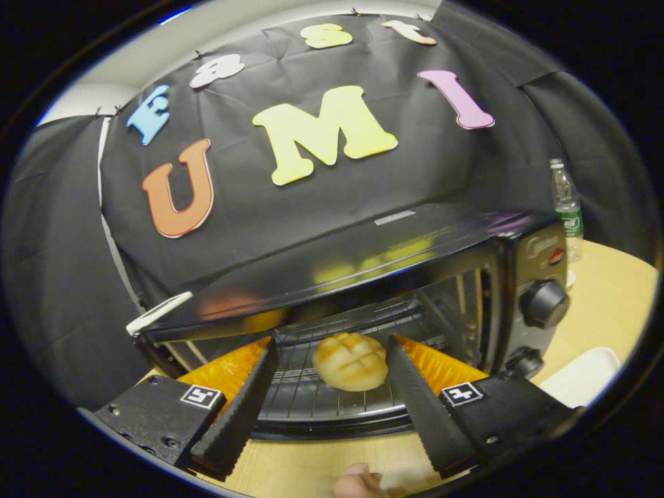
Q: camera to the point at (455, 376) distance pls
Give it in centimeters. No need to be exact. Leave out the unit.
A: 8
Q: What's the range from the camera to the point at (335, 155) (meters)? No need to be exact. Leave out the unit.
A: 0.53
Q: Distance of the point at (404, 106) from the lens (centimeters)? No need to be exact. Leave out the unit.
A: 49
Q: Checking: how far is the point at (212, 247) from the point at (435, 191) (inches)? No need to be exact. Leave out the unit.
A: 25
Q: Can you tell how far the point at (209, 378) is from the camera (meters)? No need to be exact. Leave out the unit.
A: 0.08
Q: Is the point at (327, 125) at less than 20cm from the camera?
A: no
